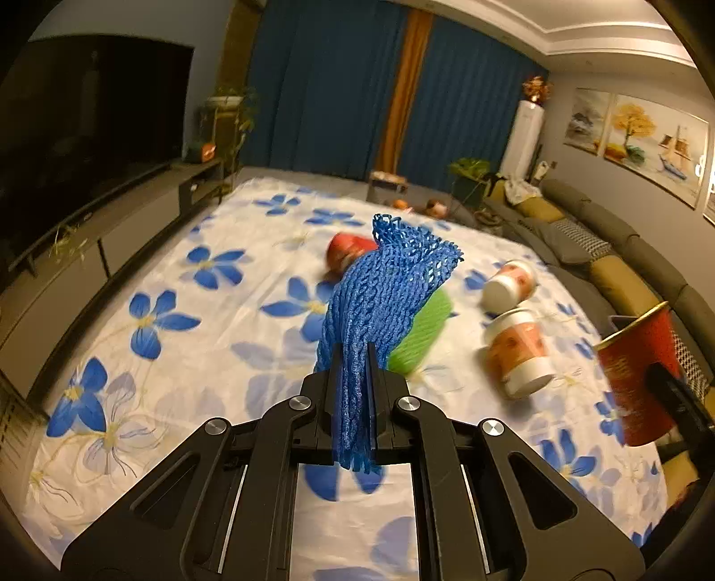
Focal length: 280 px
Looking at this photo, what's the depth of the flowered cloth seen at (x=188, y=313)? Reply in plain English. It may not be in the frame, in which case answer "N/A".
The depth of the flowered cloth seen at (x=188, y=313) is 25.0 centimeters.
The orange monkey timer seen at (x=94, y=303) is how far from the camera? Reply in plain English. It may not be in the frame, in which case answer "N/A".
N/A
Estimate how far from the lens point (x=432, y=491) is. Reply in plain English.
In this image, the depth of point (x=432, y=491) is roughly 4.4 centimeters.
